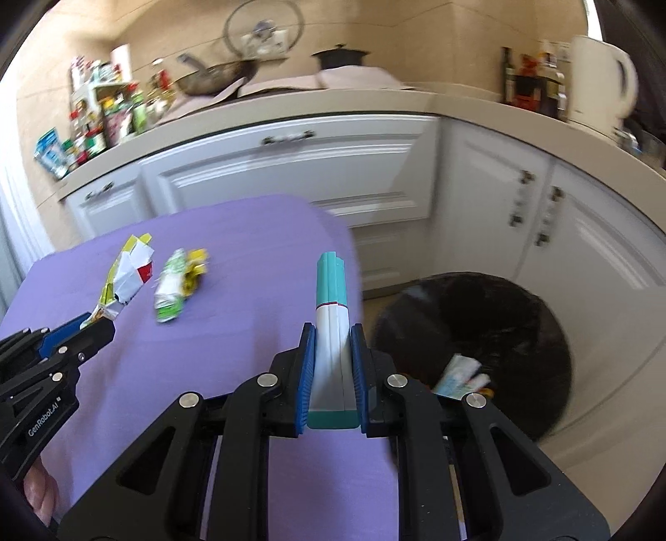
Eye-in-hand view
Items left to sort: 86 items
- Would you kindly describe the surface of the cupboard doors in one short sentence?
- The white cupboard doors have raised panels with moulded edges.
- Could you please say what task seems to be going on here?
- Putting litter into a bin
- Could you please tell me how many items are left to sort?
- There are 86 items left to sort.
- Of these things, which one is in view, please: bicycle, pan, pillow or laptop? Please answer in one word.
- Pan
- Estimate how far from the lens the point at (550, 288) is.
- 35.2 centimeters.
